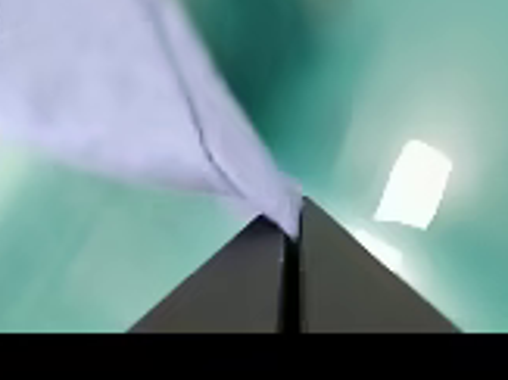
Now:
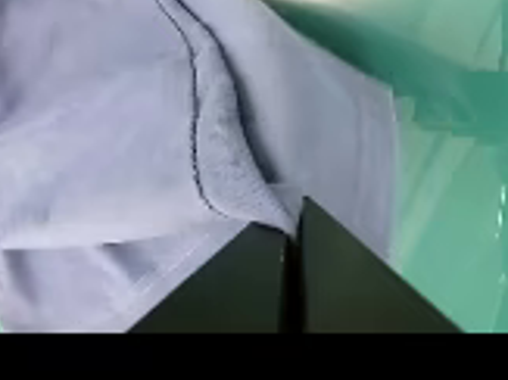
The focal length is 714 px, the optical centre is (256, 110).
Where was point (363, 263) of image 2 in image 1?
on the gripper
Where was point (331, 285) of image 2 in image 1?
on the gripper
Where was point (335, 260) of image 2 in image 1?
on the gripper
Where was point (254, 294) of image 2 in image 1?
on the gripper
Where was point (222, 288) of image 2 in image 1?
on the gripper
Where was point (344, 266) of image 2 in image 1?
on the gripper
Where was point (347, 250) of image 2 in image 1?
on the gripper
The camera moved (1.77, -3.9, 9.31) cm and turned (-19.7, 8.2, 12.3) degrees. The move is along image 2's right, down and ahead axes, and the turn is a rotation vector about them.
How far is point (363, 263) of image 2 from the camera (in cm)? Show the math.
Match in image 1: it moves with the camera, so can't triangulate
Depth by eye ≈ 13.0 cm
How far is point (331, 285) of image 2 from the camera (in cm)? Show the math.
Match in image 1: it moves with the camera, so can't triangulate
Depth by eye ≈ 12.2 cm
